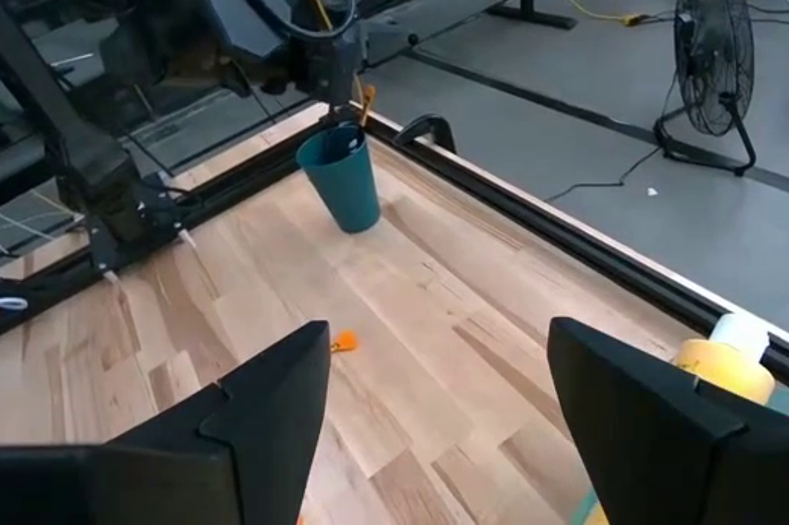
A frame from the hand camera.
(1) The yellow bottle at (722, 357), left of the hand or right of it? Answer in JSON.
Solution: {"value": "right"}
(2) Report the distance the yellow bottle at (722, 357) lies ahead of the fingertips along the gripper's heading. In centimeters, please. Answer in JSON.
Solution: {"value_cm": 13.8}
